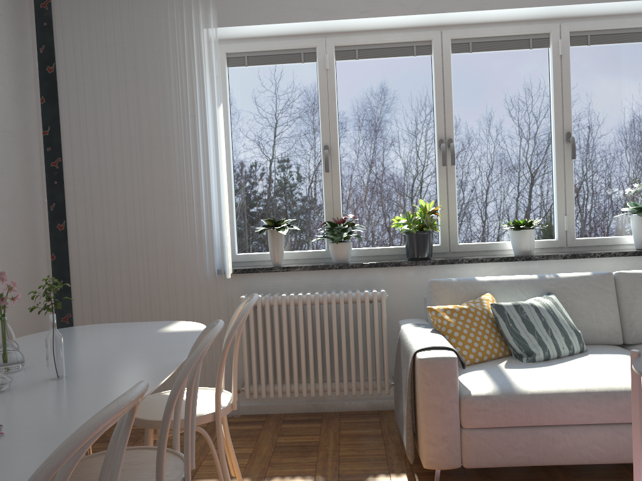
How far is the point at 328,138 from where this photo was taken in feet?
12.1

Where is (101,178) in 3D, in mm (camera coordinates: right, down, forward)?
(-1364, -444, 3450)

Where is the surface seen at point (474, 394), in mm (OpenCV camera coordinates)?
(653, 617, 2368)

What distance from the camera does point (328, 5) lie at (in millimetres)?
3431

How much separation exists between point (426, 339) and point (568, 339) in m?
0.77

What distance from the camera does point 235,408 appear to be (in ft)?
6.95

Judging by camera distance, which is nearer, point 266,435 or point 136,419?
point 136,419

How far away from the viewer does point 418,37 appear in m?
3.63

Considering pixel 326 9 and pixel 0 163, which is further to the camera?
pixel 326 9

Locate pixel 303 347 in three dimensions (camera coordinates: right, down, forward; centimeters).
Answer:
(-11, 58, 330)

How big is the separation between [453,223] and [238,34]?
1.87 m

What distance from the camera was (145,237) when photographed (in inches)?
137

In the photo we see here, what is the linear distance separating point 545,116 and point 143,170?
2612 millimetres

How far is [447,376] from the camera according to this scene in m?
2.35

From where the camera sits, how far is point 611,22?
11.7ft

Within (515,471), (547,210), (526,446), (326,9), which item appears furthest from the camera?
(547,210)

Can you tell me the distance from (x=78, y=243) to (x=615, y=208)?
347 centimetres

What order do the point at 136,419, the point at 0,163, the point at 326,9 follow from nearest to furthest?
1. the point at 136,419
2. the point at 0,163
3. the point at 326,9

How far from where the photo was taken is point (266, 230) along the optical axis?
3.44 m

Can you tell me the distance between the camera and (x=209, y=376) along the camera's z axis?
3483 mm

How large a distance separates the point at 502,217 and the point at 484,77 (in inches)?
36.4

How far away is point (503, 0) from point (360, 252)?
1.78m

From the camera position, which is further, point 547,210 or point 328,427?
point 547,210
